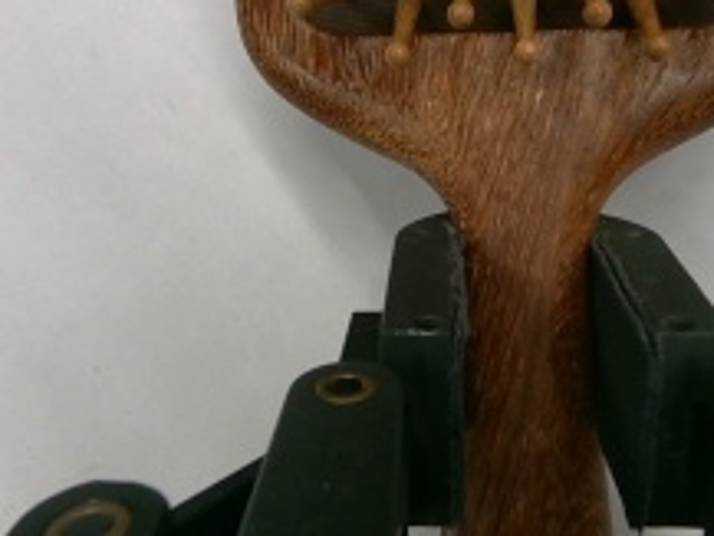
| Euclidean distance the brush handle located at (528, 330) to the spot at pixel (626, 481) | 1.9 cm |
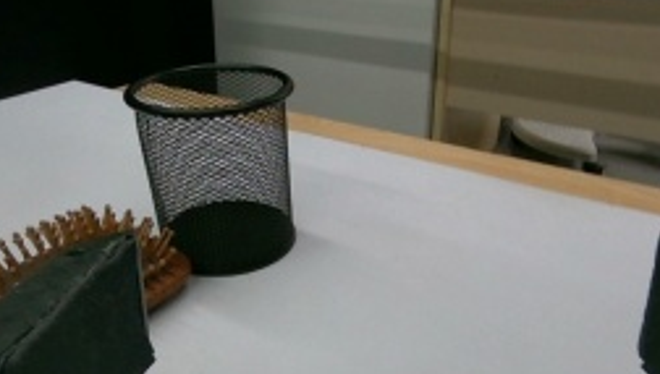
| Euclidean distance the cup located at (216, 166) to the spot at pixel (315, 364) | 11.2 cm |
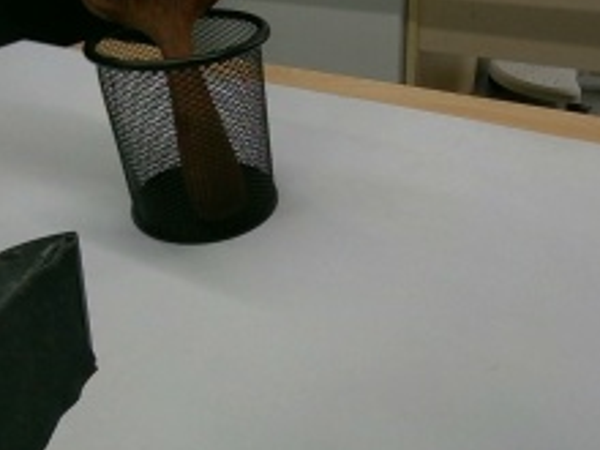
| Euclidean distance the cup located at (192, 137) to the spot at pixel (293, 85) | 28.5 cm |
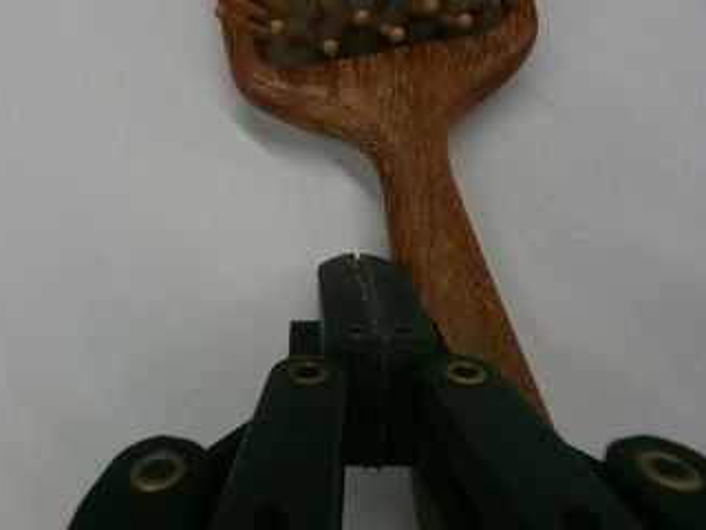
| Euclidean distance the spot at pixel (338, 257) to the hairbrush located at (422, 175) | 2.8 cm |
